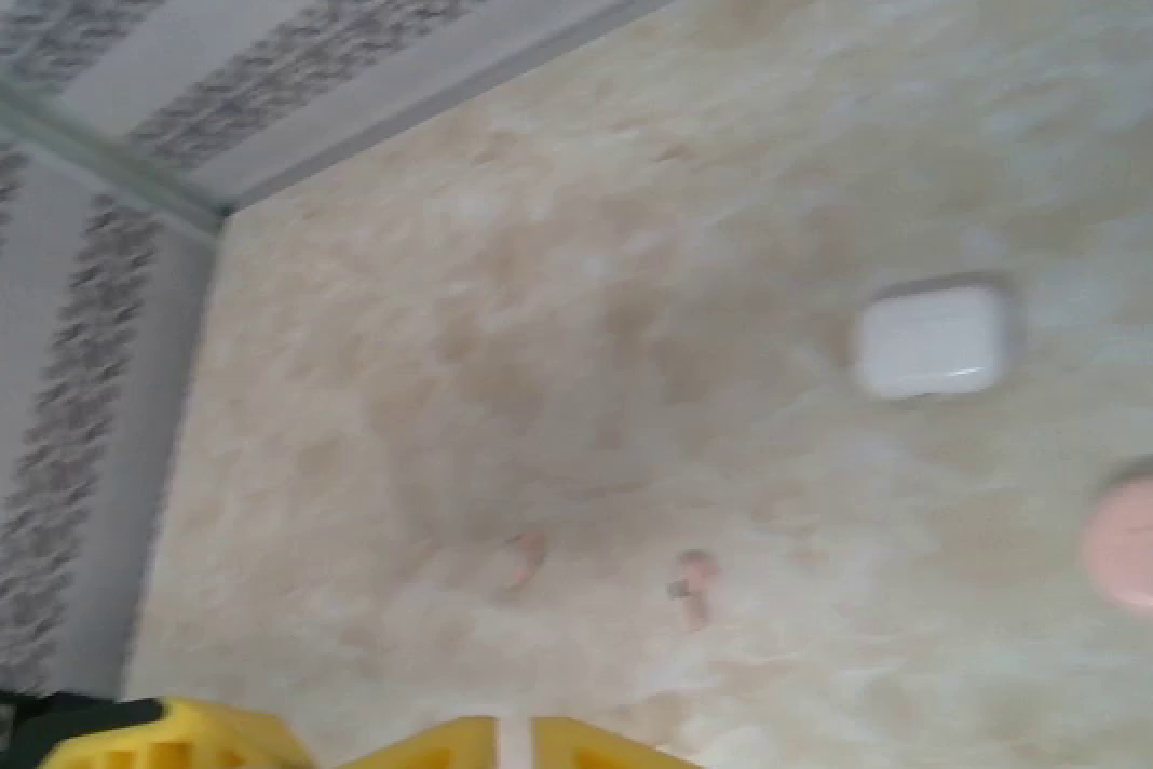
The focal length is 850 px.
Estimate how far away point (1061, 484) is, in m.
0.317
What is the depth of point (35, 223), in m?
0.770
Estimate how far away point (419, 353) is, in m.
0.587
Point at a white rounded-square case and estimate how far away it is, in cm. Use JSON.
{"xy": [929, 338], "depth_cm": 34.4}
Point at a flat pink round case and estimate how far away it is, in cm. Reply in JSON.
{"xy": [1145, 545], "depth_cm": 27.8}
